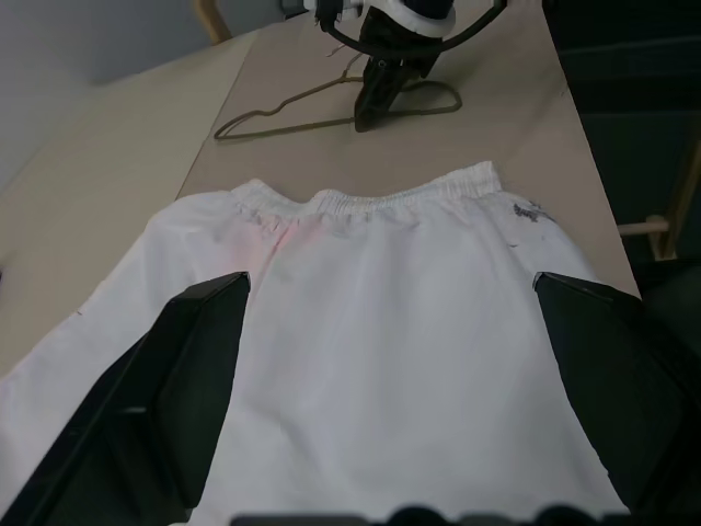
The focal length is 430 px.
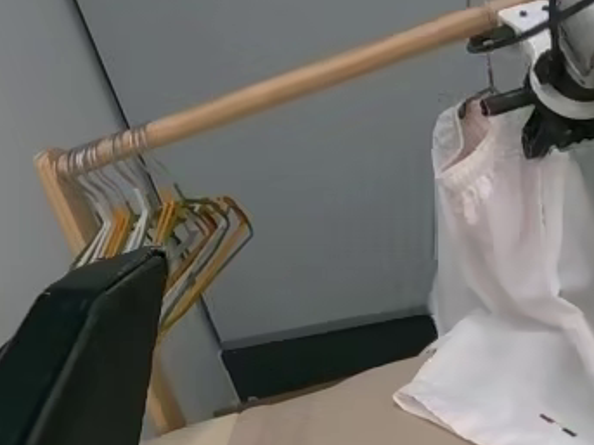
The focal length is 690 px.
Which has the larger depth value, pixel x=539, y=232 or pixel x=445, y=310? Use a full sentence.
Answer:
In this photo, of pixel x=539, y=232 and pixel x=445, y=310, the more distant one is pixel x=445, y=310.
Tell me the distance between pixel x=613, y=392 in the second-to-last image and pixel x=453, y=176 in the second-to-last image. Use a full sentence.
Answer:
distance from pixel x=613, y=392 in the second-to-last image to pixel x=453, y=176 in the second-to-last image is roughly 0.246m
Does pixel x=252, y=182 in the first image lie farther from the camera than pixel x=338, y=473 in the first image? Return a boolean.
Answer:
true
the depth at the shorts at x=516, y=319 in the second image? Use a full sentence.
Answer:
From the lens, the shorts at x=516, y=319 in the second image is about 0.603m away.
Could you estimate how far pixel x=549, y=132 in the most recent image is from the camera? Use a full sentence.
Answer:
The estimated depth of pixel x=549, y=132 in the most recent image from the camera is 0.500m.
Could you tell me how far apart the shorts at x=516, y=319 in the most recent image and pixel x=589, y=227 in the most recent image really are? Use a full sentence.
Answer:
The shorts at x=516, y=319 in the most recent image and pixel x=589, y=227 in the most recent image sit about 0.111m from each other.
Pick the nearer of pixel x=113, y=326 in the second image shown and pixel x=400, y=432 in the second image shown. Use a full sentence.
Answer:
In the comparison between pixel x=113, y=326 in the second image shown and pixel x=400, y=432 in the second image shown, the closer to the camera is pixel x=113, y=326 in the second image shown.
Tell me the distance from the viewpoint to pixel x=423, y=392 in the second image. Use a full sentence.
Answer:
The depth of pixel x=423, y=392 in the second image is 0.613m.
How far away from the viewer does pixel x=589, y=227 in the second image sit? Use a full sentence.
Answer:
The camera is separated from pixel x=589, y=227 in the second image by 0.539m.
